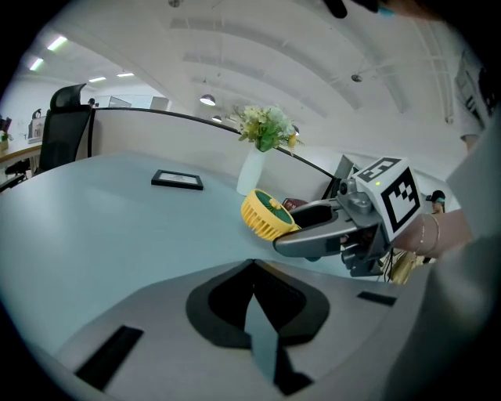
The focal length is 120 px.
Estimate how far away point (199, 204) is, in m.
0.279
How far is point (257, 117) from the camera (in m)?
0.290
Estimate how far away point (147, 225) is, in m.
0.154
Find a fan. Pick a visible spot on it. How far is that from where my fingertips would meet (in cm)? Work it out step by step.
Where the fingertips would meet: pixel (259, 256), depth: about 11.0 cm
Fan: pixel (265, 213), depth: about 13.2 cm
Forward = object depth - fingertip depth = 13.2 - 11.0 = 2.2 cm
Right of the fingertips: about 0.8 cm
Down from the fingertips: about -4.0 cm
Distance = sqrt(forward^2 + right^2 + down^2) = sqrt(2.2^2 + 0.8^2 + (-4.0)^2) = 4.6 cm
